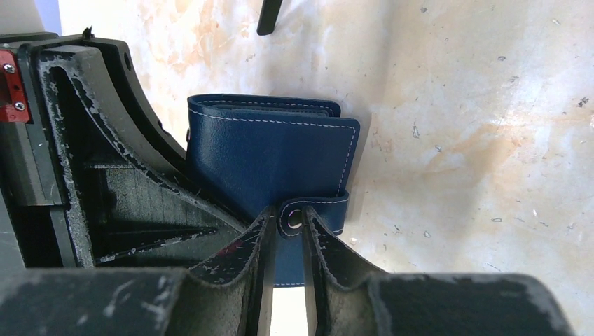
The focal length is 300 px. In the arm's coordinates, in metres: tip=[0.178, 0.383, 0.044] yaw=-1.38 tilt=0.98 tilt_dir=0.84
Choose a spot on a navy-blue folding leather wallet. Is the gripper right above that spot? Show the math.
Navy-blue folding leather wallet: at (273, 143)
Spot straight below the gripper: (289, 211)
Error right in the image ≈ 0.004 m
Error up in the image ≈ 0.034 m
Image right, in the arm's axes = (cos(yaw), sin(yaw)) = (cos(-1.38), sin(-1.38)) = (0.190, -0.982)
Image up, in the arm's axes = (-sin(yaw), cos(yaw)) = (0.982, 0.190)
Move = error right * image right + error up * image up = 0.004 * (0.190, -0.982) + 0.034 * (0.982, 0.190) = (0.034, 0.003) m
Target = tip + move = (0.178, 0.383) + (0.034, 0.003) = (0.212, 0.386) m
Distance to move = sqrt(0.034^2 + 0.003^2) = 0.034 m
Lined up (within 0.02 m)? 0.034 >= 0.02, so no
